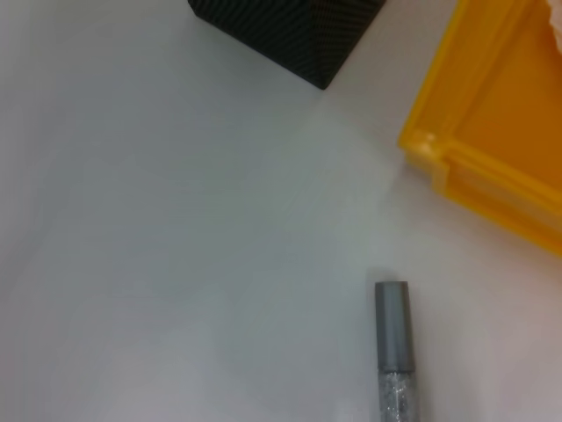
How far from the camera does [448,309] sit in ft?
0.679

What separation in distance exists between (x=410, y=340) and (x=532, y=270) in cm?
5.4

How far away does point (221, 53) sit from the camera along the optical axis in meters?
0.240

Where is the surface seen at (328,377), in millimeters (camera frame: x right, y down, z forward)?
(17, 65, 210)

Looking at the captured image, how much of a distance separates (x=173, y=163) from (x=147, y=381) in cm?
9.3

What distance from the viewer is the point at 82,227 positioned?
0.777 ft

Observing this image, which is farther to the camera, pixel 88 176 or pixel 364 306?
pixel 88 176

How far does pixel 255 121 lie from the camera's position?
23.2 cm

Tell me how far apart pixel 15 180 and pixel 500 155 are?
21.1cm

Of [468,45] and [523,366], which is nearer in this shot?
[468,45]

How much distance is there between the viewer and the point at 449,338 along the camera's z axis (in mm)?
205

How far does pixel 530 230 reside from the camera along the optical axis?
6.97 inches

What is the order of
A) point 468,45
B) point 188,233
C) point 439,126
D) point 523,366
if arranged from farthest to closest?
point 188,233, point 523,366, point 439,126, point 468,45

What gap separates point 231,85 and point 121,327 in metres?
0.115

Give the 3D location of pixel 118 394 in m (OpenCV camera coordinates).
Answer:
(-0.069, 0.075, 0.221)

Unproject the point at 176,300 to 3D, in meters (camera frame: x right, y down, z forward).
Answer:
(-0.046, 0.037, 0.224)

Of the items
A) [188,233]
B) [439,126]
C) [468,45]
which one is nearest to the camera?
[468,45]

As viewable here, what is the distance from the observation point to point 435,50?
8.87 inches

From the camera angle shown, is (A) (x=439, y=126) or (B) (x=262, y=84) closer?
(A) (x=439, y=126)

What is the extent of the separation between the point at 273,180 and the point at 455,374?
0.344 ft

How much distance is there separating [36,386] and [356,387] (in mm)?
134

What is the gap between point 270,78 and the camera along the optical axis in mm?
234

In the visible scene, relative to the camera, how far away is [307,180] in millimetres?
224
